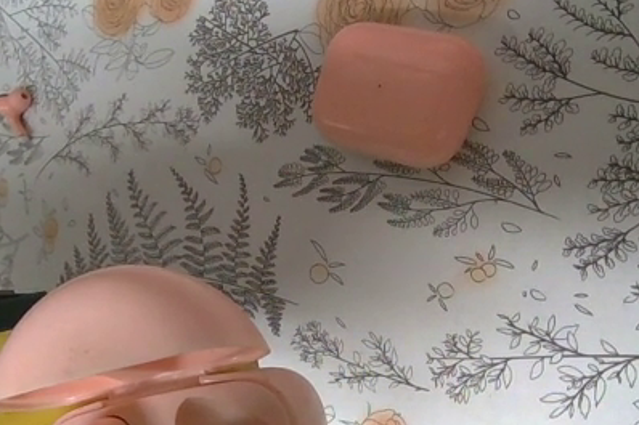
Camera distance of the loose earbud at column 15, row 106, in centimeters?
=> 36.6 cm, roughly.
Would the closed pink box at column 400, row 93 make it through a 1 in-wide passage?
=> No.
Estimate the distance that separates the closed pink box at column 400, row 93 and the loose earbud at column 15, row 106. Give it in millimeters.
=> Around 252 mm.
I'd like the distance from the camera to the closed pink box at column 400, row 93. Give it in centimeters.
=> Somewhere near 20.8 cm.
